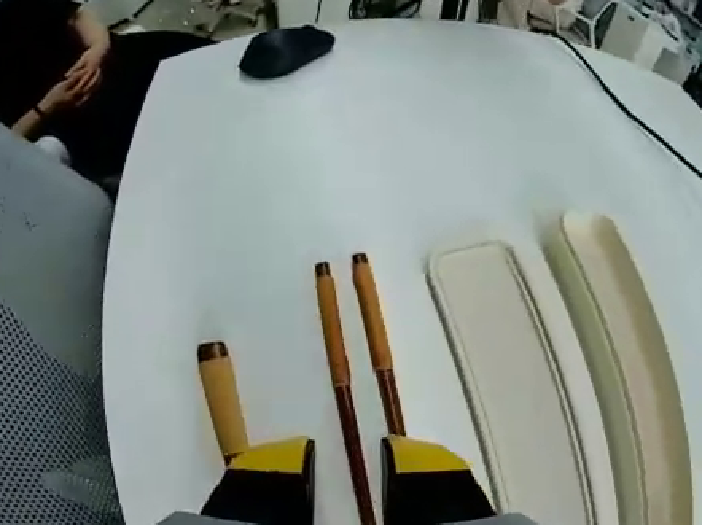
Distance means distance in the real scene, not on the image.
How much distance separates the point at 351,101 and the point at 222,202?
5.27 inches

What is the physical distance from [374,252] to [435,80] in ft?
0.66

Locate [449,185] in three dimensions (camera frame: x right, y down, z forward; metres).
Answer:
(0.063, -0.050, 0.206)

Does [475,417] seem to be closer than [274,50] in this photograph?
Yes

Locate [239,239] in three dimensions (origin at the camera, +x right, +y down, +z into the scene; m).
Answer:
(-0.063, -0.014, 0.184)

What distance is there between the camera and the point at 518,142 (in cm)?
23.4

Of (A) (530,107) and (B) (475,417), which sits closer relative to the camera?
(B) (475,417)

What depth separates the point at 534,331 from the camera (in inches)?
6.23

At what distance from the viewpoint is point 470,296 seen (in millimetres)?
168

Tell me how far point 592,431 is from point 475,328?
9.4 cm

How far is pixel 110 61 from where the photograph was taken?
19.53 inches

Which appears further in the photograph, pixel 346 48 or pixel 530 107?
pixel 346 48

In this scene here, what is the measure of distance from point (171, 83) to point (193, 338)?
0.934 feet

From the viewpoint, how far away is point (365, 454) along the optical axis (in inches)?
5.14

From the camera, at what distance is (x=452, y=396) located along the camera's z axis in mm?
143

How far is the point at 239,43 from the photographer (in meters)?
0.32

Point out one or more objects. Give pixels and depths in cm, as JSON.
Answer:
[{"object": "white table", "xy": [339, 156], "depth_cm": 21.7}, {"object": "wooden spoon", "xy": [222, 395], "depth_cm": 13.5}, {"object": "cutlery case", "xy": [507, 379], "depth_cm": 14.6}]

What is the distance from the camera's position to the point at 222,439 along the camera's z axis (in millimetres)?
126
